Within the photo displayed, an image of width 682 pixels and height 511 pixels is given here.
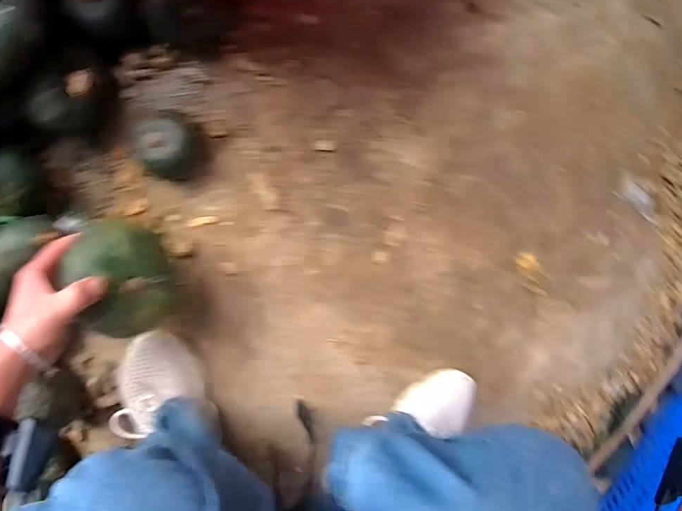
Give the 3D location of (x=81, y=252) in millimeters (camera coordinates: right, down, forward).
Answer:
(-214, 1, 311)

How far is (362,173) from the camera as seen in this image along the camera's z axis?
1.612ft

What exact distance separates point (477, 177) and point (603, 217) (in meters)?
0.246

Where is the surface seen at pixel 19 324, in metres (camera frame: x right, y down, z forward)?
(-0.258, 0.065, 0.277)

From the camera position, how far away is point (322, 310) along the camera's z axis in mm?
516

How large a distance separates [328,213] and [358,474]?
31.8 centimetres

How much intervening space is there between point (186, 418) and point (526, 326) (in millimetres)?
469

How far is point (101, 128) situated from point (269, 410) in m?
0.412

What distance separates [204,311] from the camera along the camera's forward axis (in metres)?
0.489

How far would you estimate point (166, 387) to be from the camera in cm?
45.9

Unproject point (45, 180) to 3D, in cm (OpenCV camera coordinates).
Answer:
(-33.6, -8.1, 40.2)

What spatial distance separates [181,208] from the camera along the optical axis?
0.463 m

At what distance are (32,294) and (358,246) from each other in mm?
353

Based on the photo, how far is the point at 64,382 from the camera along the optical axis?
44.0cm

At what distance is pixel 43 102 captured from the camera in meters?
0.332

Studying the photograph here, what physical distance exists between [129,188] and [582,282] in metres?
0.644

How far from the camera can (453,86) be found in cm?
48.9

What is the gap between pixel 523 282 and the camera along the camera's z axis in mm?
563
